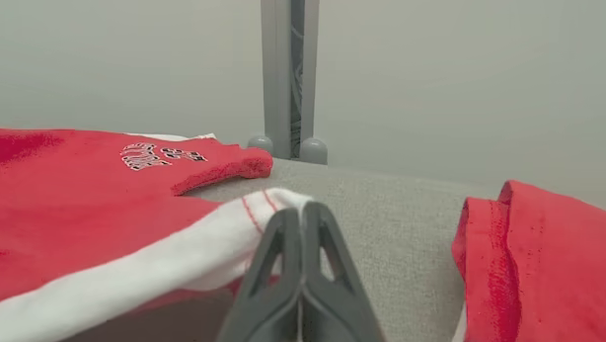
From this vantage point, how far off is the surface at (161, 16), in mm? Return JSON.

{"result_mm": 643}

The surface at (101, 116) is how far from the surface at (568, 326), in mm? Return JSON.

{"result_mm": 701}

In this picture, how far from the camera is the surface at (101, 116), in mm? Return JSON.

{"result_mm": 738}

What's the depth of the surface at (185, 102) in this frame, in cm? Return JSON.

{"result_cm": 70.0}

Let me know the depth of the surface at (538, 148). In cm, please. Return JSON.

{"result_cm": 63.6}

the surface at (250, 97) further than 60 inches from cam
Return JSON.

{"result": false}

